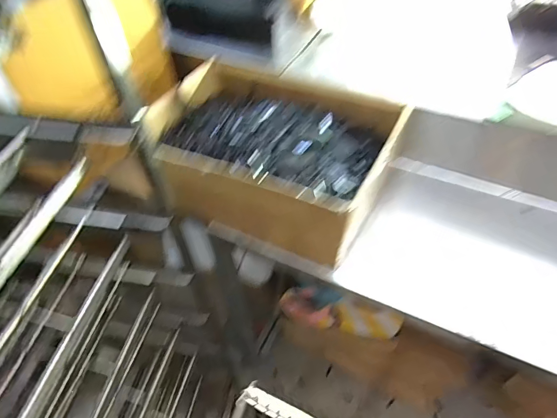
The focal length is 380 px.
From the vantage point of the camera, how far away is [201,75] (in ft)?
2.503

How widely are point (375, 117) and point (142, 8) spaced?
0.488m

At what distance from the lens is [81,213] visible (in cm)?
56.7

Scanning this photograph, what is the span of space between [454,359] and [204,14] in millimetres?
1160

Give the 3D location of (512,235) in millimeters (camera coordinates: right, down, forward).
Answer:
(466, 53, 767)

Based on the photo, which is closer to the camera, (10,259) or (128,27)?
(10,259)

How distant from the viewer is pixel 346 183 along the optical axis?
1.978 ft

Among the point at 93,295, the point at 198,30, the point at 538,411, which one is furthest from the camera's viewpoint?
the point at 538,411

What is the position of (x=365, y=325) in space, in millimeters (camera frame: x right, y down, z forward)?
(209, 280, 928)

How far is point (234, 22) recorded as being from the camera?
0.854 meters

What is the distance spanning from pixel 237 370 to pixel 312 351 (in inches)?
9.45

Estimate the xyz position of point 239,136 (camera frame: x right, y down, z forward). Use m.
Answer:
(-0.068, -0.127, 0.673)

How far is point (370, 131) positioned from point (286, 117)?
0.509ft

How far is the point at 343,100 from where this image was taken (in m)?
0.696

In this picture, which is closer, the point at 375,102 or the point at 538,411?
the point at 375,102

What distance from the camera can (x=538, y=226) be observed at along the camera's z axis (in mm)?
697

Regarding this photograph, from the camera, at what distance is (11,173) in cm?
47.0

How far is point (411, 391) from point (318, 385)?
272 mm

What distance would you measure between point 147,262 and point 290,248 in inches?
10.07

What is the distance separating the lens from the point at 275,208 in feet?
1.901

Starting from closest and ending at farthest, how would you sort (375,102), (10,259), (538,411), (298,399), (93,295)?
1. (10,259)
2. (93,295)
3. (375,102)
4. (538,411)
5. (298,399)

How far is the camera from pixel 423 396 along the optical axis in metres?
1.127

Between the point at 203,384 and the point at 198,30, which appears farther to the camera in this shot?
the point at 203,384
